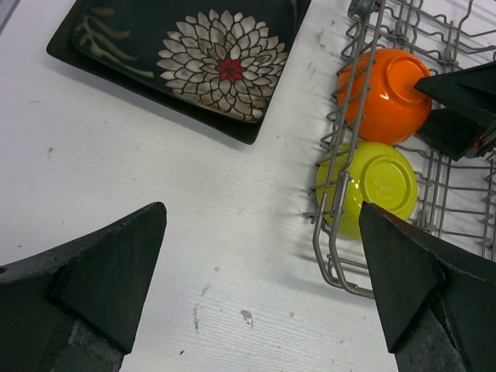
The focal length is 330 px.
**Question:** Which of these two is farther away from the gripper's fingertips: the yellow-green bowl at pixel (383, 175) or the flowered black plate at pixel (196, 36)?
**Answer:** flowered black plate

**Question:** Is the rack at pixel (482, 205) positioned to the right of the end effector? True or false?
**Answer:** True.

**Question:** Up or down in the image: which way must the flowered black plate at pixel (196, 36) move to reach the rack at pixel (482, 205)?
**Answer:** down

